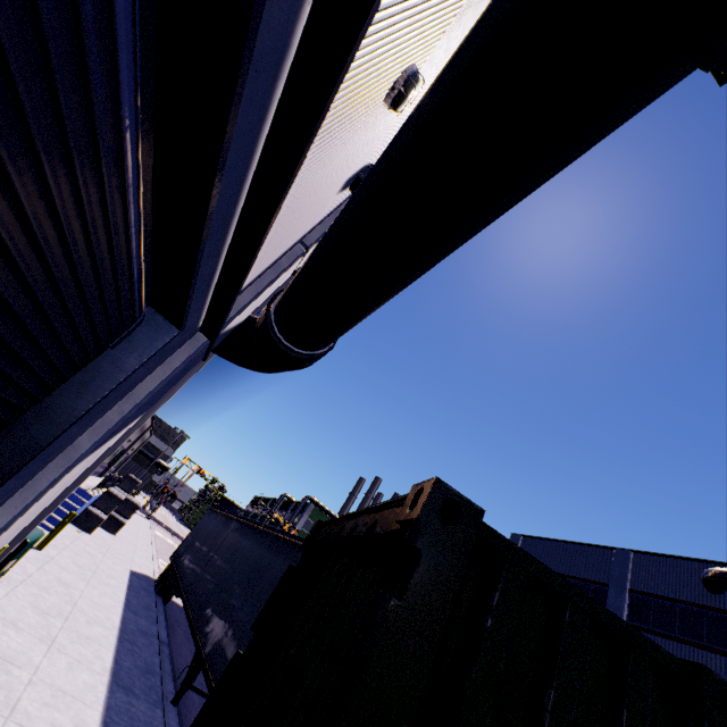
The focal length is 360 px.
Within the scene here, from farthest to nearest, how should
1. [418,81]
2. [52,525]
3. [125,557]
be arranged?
[125,557]
[52,525]
[418,81]

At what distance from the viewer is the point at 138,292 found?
11.1 ft

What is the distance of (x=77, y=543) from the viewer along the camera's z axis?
1402 centimetres

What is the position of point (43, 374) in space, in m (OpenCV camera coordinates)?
(-2.69, 0.09, 3.06)

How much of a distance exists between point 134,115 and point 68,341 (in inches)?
80.0

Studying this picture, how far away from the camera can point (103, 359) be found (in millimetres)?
3783

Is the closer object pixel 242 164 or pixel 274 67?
pixel 274 67

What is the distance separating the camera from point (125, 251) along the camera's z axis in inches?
104

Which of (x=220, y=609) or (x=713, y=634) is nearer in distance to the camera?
(x=220, y=609)

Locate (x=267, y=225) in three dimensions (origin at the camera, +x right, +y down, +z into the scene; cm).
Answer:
(-78, -112, 295)

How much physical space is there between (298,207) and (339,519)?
3760 millimetres

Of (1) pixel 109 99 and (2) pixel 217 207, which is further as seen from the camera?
(2) pixel 217 207

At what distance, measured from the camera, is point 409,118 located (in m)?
2.60

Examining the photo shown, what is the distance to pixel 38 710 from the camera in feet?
16.6

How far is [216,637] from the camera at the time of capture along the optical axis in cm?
768

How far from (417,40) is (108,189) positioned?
310cm

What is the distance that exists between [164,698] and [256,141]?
10.5 m

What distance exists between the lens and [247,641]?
261 inches

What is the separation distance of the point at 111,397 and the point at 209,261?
7.00 ft

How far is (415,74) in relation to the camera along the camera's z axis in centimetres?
381

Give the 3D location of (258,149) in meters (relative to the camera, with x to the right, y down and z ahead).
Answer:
(-0.69, -1.41, 2.40)

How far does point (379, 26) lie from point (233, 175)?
4.74ft

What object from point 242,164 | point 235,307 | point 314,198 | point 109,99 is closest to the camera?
point 109,99
